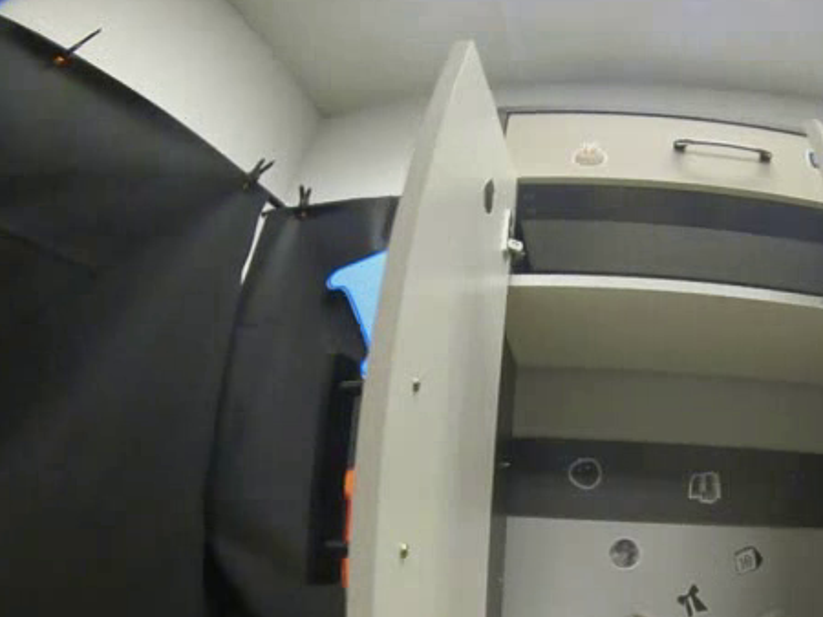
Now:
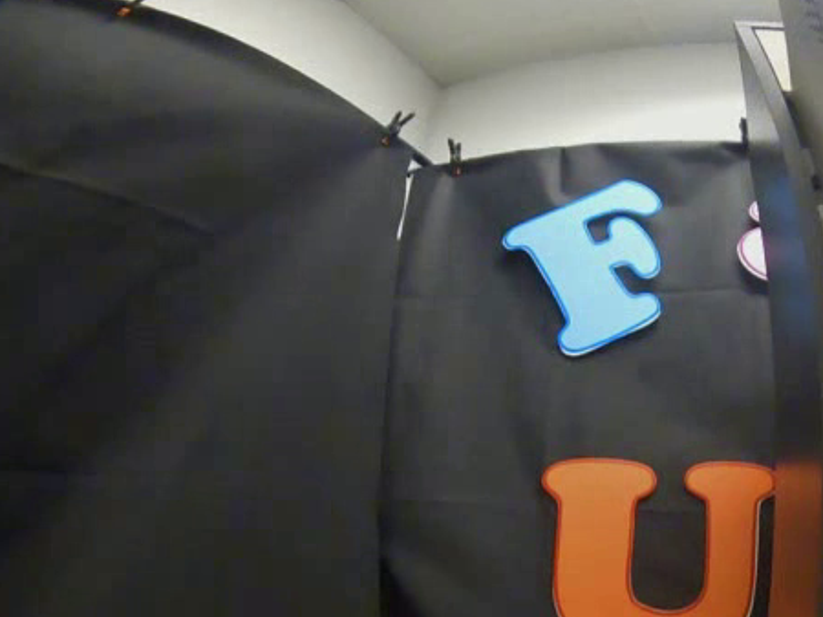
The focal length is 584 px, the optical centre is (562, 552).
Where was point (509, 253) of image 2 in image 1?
[331, 292]
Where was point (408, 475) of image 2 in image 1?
[231, 475]
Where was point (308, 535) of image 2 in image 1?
[148, 520]
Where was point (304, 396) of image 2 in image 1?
[153, 408]
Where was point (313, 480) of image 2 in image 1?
[155, 476]
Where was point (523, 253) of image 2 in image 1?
[342, 293]
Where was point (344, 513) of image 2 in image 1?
[178, 504]
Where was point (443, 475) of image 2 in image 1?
[258, 476]
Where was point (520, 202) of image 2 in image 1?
[347, 246]
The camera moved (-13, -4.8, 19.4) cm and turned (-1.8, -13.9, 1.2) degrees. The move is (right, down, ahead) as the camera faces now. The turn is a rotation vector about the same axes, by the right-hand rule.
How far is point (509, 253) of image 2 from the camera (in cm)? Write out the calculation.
In image 1: (331, 292)
Lens distortion: too large to triangulate
Depth ≈ 87.3 cm
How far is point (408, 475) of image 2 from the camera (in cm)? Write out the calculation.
In image 1: (231, 475)
Lens distortion: too large to triangulate
Depth ≈ 84.4 cm
